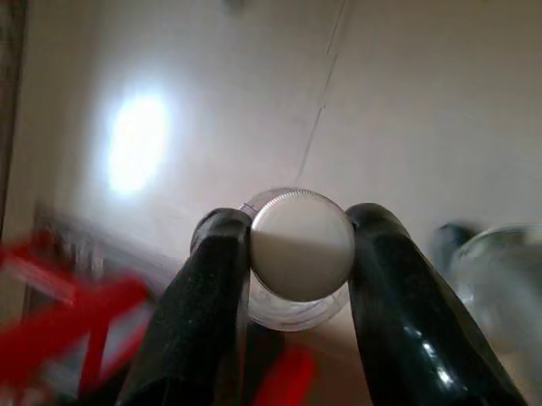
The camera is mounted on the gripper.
Query: Distance from camera: which is greater, the spot at column 284, row 320 or the spot at column 344, row 71?
Result: I'd go with the spot at column 344, row 71.
Query: I'm checking: the spot at column 256, row 131 further than 200 cm from the camera? (Y/N)
Result: N
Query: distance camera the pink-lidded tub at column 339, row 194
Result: No pink-lidded tub in view, so I can't say.
Query: Find a bottle and give the pixel.
Result: column 301, row 244
